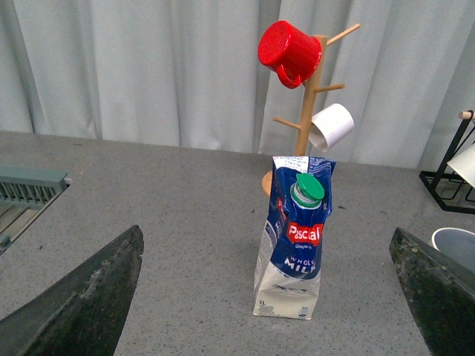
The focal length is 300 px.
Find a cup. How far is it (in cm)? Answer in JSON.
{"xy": [287, 51], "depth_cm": 40.6}
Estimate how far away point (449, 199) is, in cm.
60.0
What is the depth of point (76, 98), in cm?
70.2
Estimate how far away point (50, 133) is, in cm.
75.9
